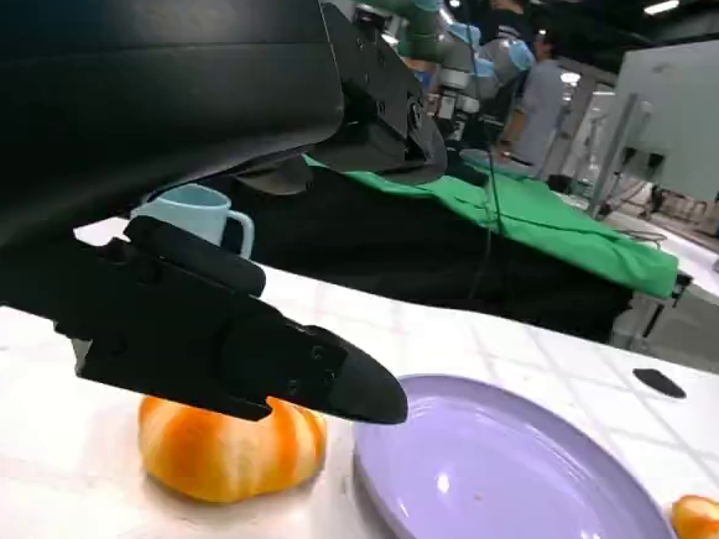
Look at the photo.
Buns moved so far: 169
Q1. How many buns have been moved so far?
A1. So far, 169 buns have been moved.

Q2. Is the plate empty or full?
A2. Empty

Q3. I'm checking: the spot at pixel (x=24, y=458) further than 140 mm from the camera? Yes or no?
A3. Yes.

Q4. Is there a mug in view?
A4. Yes, there is a light blue mug behind the gripper.

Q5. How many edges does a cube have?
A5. Twelve edges

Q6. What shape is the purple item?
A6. Round and shallow

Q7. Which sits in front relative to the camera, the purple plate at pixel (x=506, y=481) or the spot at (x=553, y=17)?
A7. The purple plate at pixel (x=506, y=481).

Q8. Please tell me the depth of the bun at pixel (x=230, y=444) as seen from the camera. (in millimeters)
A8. Roughly 245 mm.

